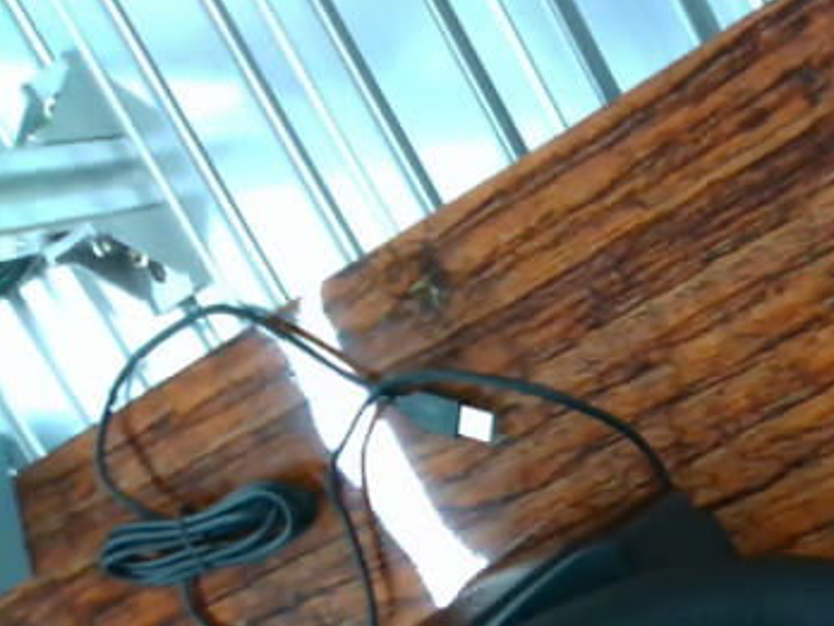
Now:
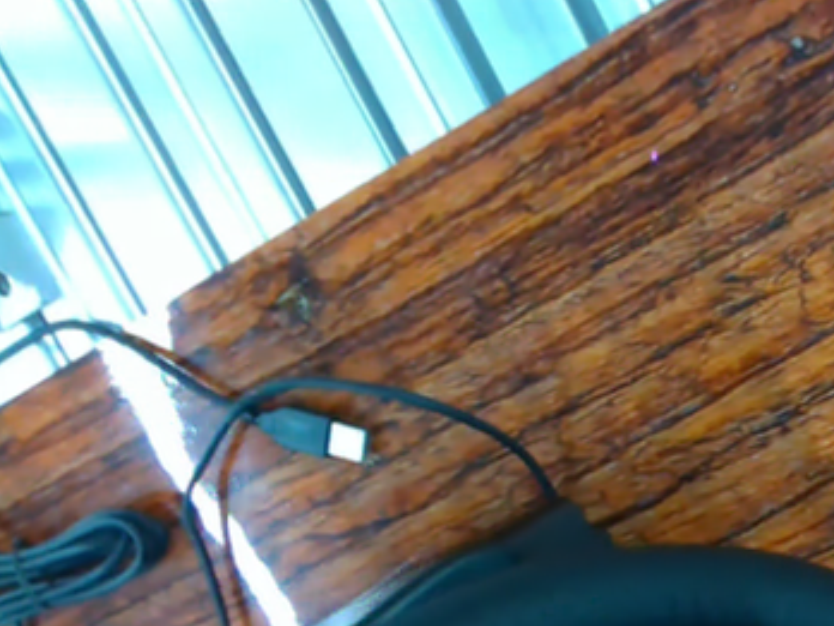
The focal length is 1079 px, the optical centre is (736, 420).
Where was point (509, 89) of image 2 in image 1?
[624, 88]
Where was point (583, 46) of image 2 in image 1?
[696, 44]
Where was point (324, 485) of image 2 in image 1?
[455, 463]
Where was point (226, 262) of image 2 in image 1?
[361, 253]
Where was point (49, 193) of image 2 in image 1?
[197, 185]
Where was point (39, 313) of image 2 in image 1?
[192, 298]
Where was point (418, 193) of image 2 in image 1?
[538, 188]
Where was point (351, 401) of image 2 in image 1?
[478, 386]
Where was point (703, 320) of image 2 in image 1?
[811, 313]
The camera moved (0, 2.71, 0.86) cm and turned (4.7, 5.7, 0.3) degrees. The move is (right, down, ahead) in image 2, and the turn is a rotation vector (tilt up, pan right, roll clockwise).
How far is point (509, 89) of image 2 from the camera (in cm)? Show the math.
In image 1: (624, 88)
Lens distortion: small
With the camera's turn undone = (624, 88) rotated by (-4.7, -5.7, -0.3) degrees = (516, 179)
Parallax in y = 179 - 89 = 90 px
Pixels from centre = 179 - 420 = -241 px
Depth = (focal length * move down - pixels from centre * move ahead) / parallax = (1079 * 2.71 - (-241) * 0.86) / 90 = (2924.09 - (-207.26)) / 90 = 3131.35 / 90 = 34.8 cm
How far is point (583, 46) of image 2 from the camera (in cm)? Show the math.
In image 1: (696, 44)
Lens distortion: small
With the camera's turn undone = (696, 44) rotated by (-4.7, -5.7, -0.3) degrees = (588, 138)
Parallax in y = 138 - 46 = 92 px
Pixels from centre = 138 - 420 = -282 px
Depth = (focal length * move down - pixels from centre * move ahead) / parallax = (1079 * 2.71 - (-282) * 0.86) / 92 = (2924.09 - (-242.52)) / 92 = 3166.61 / 92 = 34.4 cm
